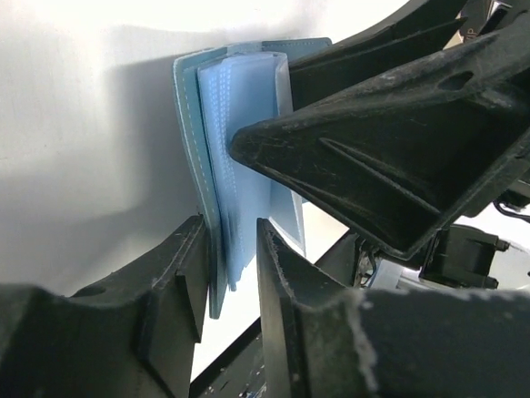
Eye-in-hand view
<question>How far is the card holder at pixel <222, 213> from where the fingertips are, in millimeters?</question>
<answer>7 millimeters</answer>
